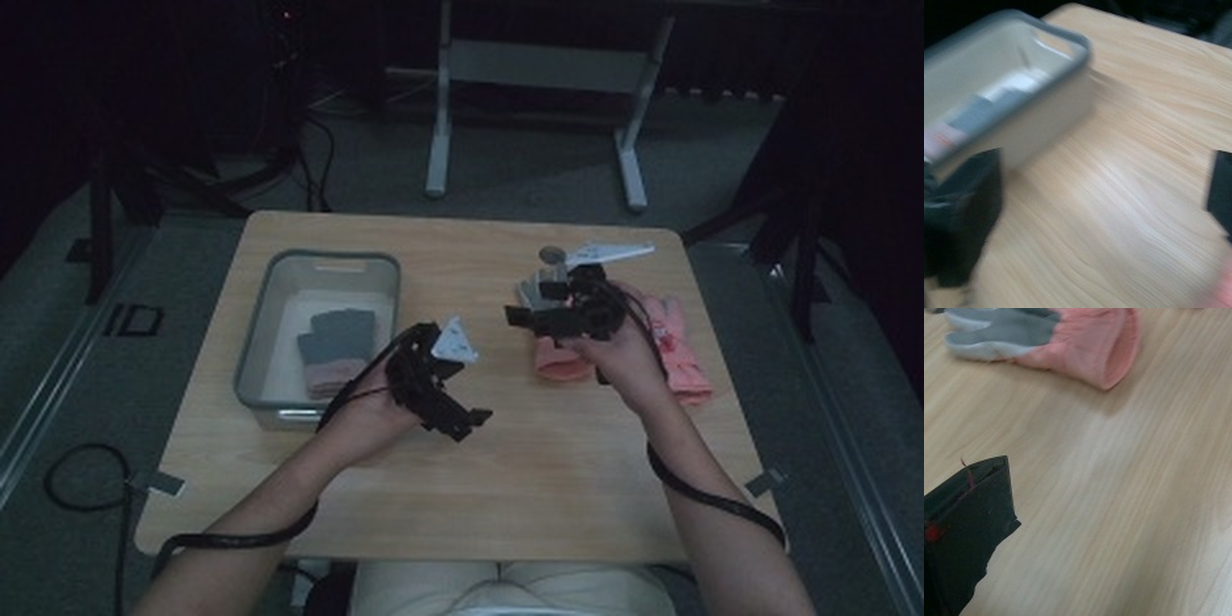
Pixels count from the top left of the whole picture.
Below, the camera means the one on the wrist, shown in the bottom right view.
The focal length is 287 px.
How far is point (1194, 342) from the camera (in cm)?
28.6
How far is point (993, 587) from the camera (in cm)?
19.3
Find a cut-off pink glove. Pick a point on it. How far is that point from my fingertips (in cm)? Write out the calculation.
Where the fingertips would meet: at (1145, 478), depth ~ 11.4 cm
Cut-off pink glove: at (1086, 337), depth ~ 23.5 cm
Ahead = object depth - fingertip depth = 23.5 - 11.4 = 12.1 cm
Right of the fingertips ~ -3.8 cm
Down from the fingertips ~ -10.8 cm
Straight-line distance = sqrt(ahead**2 + right**2 + down**2) = sqrt(12.1**2 + (-3.8)**2 + (-10.8)**2) = 16.7 cm
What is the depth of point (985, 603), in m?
0.19
